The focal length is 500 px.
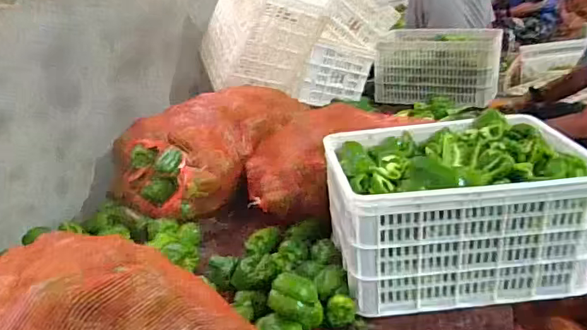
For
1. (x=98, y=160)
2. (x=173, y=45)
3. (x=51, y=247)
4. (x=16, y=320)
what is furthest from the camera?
(x=173, y=45)

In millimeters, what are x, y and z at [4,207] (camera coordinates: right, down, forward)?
(-696, 102, 1189)

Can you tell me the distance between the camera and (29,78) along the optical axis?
49.24 inches

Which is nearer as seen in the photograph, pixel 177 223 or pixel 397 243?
pixel 397 243

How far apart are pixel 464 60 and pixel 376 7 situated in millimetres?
409

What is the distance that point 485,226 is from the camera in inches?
37.42

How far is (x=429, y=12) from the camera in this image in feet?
7.380

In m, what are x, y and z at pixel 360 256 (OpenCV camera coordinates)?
(0.130, 0.177, 0.967)

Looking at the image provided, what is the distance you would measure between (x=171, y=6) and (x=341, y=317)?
1.305 metres

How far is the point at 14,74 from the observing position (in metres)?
1.210

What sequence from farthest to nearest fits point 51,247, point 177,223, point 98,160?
point 98,160, point 177,223, point 51,247

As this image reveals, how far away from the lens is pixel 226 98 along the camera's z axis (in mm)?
1545

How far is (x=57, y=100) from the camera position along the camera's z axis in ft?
4.420

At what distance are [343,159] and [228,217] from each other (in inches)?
15.79

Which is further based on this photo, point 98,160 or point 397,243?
point 98,160

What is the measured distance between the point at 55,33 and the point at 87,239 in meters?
0.690

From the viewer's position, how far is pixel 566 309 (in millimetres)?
1169

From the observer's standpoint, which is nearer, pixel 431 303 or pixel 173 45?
pixel 431 303

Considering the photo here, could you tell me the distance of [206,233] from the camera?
4.165 feet

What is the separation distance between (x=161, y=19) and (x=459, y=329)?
1.359m

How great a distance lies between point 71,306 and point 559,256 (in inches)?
35.10

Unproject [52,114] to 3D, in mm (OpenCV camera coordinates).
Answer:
(-655, -137, 1333)

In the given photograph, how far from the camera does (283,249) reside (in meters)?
1.169
